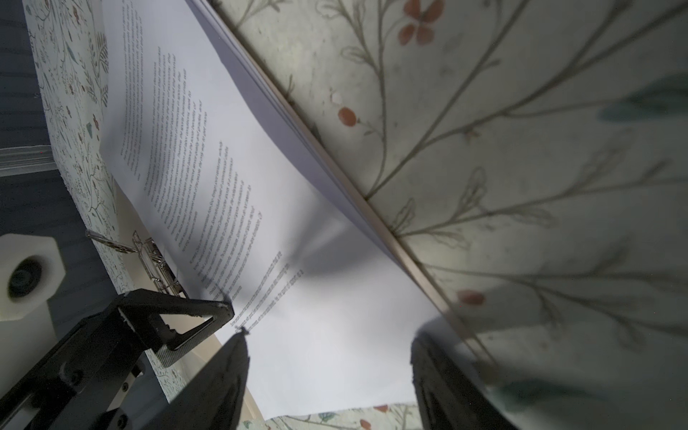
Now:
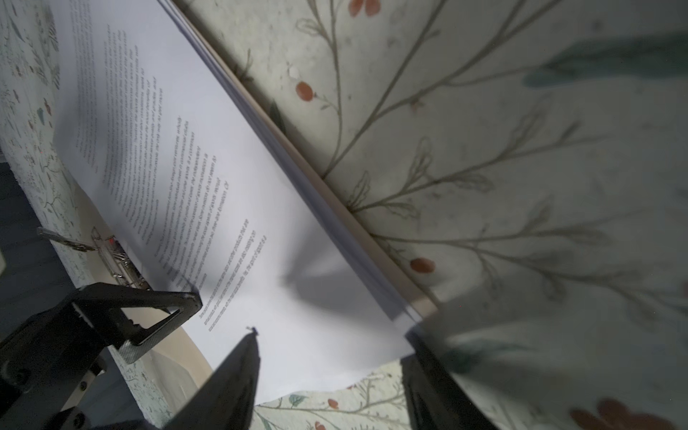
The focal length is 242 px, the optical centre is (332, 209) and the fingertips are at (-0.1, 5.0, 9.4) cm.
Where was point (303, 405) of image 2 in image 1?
[333, 421]
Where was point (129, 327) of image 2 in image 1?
[166, 332]
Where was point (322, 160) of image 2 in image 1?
[364, 183]
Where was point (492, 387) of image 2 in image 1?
[547, 426]
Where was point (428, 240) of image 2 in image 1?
[478, 272]
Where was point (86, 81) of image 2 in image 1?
[134, 96]
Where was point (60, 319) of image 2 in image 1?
[108, 323]
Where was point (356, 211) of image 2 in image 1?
[399, 237]
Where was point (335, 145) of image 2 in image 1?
[378, 170]
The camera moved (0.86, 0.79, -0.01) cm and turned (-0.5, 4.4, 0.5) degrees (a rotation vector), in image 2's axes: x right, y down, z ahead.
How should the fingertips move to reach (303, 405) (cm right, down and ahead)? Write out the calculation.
Same point in image 1: (333, 421)
Lens distortion: small
Without the rotation = (333, 421) rotated by (0.5, -4.4, -0.5) degrees = (316, 418)
Shift in x = 316 - 303 = 13 px
Pixels from centre = 316 - 332 = -16 px
Depth = (focal length · move right - pixels from centre · move ahead) / shift = (242 · 0.86 - (-16) · (-0.01)) / 13 = (208.12 - 0.16) / 13 = 207.96 / 13 = 16.0 cm
Right of the camera ≈ -1.9 cm
Down from the camera ≈ 12.1 cm
Offset = (right, down, depth) - fingertips = (-1.9, 12.1, 16.0) - (-0.1, 5.0, 9.4) = (-1.8, 7.1, 6.6) cm
Would the fingertips close on that exact spot? no
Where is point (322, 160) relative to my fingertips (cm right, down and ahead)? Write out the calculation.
Same point in image 1: (364, 183)
Lens distortion: small, but non-square pixels can throw off triangulation
Depth ≈ 9.2 cm
Right of the camera ≈ -0.4 cm
Down from the camera ≈ -1.7 cm
Offset = (right, down, depth) - fingertips = (-0.4, -1.7, 9.2) - (-0.1, 5.0, 9.4) = (-0.3, -6.7, -0.2) cm
Would the fingertips close on that exact spot? no
